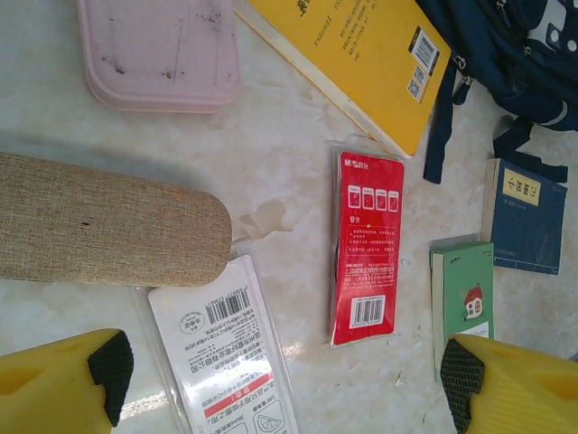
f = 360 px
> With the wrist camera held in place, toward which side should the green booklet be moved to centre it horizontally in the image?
Left
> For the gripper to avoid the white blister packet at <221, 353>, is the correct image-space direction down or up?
Up
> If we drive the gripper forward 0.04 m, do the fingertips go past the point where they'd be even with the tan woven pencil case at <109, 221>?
No
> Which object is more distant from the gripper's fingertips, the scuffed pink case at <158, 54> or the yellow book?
The yellow book
